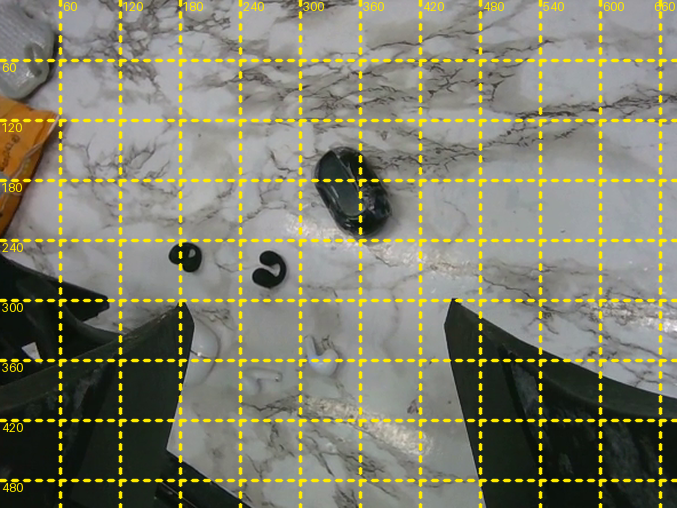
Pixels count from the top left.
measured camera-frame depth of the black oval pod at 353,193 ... 11.4 inches
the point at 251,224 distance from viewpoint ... 13.8 inches
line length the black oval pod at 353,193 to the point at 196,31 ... 10.1 inches
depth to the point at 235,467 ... 12.5 inches
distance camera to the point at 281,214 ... 13.4 inches
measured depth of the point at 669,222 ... 9.4 inches
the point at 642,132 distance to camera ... 9.9 inches
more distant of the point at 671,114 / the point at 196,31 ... The point at 196,31
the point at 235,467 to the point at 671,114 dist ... 13.9 inches
